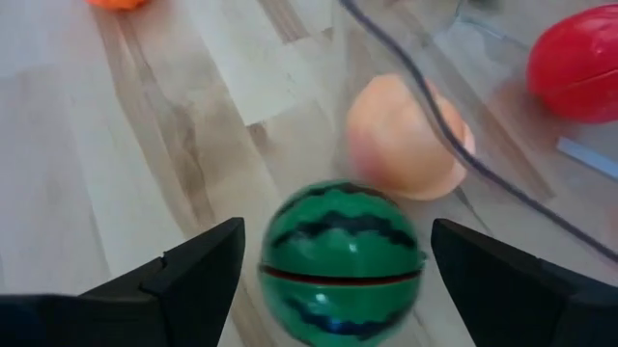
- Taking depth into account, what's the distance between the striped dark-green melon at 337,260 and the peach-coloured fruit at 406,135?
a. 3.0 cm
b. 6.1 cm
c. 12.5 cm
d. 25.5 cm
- b
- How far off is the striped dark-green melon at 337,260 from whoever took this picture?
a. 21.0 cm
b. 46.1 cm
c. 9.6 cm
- c
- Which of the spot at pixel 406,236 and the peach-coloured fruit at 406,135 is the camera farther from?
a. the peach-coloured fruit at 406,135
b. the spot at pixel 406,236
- a
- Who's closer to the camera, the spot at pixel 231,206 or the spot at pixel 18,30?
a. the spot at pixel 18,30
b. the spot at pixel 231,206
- b
